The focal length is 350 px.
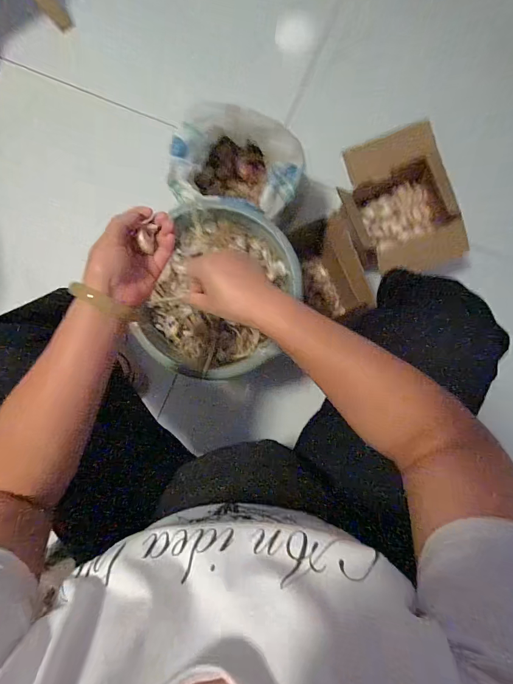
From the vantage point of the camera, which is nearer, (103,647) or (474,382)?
(103,647)

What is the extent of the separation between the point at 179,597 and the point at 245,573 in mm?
46

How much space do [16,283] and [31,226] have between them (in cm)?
17.3

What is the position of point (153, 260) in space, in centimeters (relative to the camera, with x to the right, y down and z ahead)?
(-11.3, -8.9, 37.8)

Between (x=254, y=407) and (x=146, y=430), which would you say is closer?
(x=146, y=430)

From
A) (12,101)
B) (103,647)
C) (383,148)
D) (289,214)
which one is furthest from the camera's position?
(12,101)

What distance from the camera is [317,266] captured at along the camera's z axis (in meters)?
0.781

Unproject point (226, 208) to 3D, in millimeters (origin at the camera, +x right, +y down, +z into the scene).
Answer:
(-47, -207, 538)

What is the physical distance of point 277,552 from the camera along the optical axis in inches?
9.15

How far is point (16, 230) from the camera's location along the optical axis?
99.0 cm

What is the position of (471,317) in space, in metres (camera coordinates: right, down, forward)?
(0.235, -0.027, 0.384)

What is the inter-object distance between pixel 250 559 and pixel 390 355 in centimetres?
20.7

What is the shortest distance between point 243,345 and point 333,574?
1.319 ft

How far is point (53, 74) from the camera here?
0.896 m

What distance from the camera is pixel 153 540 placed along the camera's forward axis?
0.801 feet

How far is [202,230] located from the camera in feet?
1.815

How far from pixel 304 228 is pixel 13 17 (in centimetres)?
82.2

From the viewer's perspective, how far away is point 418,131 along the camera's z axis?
645mm

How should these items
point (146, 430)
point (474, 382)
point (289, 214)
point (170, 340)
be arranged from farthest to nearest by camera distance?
point (289, 214) → point (170, 340) → point (146, 430) → point (474, 382)

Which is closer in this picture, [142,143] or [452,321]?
[452,321]

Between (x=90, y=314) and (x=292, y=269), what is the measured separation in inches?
12.27

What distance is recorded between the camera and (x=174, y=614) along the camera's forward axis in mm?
214

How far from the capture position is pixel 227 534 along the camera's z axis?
0.241 m
